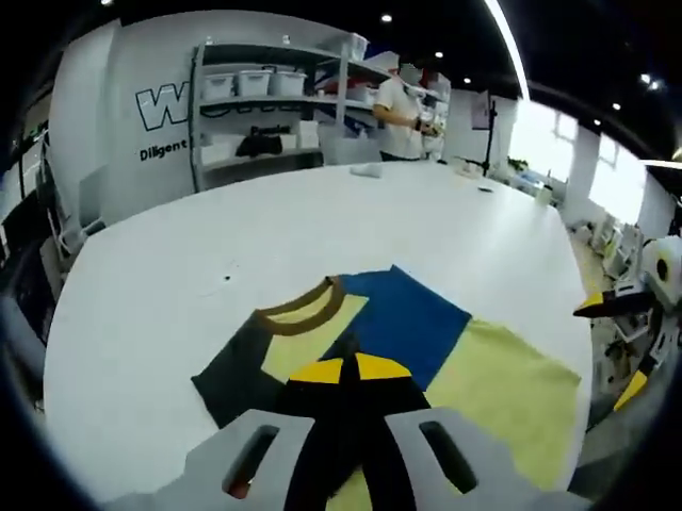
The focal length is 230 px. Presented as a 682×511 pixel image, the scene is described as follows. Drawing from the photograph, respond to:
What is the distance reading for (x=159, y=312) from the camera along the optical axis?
0.25 meters

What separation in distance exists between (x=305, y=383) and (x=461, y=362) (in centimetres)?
22.2

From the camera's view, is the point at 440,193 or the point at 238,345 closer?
the point at 238,345

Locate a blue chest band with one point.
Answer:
(403,317)

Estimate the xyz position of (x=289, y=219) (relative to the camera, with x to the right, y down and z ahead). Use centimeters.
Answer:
(-14.5, -9.1, 55.9)

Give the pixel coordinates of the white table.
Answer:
[149,266]

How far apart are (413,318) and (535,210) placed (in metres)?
1.40

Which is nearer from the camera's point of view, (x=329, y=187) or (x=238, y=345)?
(x=238, y=345)

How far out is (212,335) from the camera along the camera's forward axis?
0.23m

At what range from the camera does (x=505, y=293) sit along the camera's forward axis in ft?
1.10

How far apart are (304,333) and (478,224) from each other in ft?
2.14

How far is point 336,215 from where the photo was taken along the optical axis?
601 mm

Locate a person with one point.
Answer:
(403, 106)

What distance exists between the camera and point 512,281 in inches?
14.58

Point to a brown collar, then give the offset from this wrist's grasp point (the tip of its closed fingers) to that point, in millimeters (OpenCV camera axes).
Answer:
(306, 307), offset (-51, 18, 169)

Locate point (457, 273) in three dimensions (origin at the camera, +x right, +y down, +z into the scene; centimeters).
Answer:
(21.0, 3.3, 39.0)

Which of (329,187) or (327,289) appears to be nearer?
(327,289)

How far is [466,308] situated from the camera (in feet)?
1.01

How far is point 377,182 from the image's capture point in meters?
1.01

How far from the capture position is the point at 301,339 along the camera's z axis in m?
0.25

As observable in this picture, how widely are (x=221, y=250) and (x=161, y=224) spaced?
35.1 centimetres
